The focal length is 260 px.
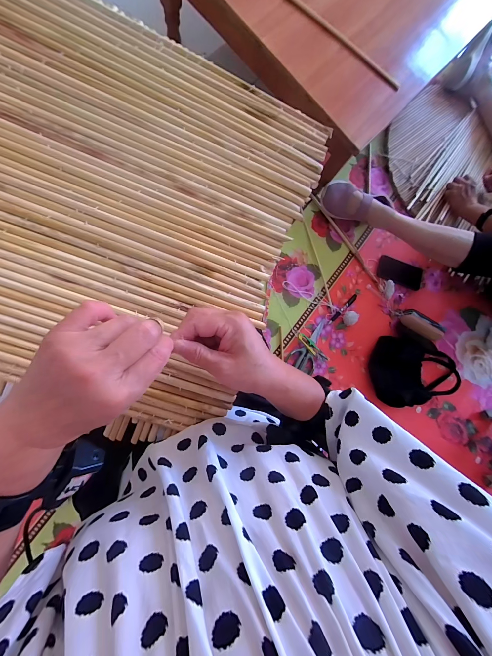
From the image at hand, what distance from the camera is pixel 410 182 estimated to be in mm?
855

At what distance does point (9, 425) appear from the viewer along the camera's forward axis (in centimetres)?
18.5

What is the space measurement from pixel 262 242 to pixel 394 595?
1.096 ft

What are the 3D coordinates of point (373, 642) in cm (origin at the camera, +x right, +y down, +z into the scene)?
(6.7, 16.5, 13.6)

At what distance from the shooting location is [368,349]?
82.7cm

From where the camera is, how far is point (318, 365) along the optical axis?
2.629 ft

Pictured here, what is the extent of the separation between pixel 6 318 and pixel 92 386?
0.696ft

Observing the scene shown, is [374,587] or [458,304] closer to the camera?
[374,587]

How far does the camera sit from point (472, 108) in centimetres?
90.6

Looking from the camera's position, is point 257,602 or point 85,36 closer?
point 257,602

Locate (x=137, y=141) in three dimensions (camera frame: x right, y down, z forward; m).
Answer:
(-0.127, -0.218, 0.303)

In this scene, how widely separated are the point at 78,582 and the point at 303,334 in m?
0.689

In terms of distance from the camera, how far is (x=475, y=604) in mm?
141

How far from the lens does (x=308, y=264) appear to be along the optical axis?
2.665 ft

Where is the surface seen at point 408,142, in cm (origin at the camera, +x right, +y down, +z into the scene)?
(54.7, -62.6, 87.2)

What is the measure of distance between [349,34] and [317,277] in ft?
1.928

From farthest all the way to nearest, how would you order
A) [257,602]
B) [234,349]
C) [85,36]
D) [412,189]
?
1. [412,189]
2. [85,36]
3. [234,349]
4. [257,602]

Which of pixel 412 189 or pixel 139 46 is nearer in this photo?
pixel 139 46

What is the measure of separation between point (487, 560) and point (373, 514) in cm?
6.8

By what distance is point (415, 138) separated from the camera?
88.0cm

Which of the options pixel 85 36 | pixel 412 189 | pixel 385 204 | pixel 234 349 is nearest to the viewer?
pixel 234 349

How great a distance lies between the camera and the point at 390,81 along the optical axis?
629mm

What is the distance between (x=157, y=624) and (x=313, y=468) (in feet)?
0.533
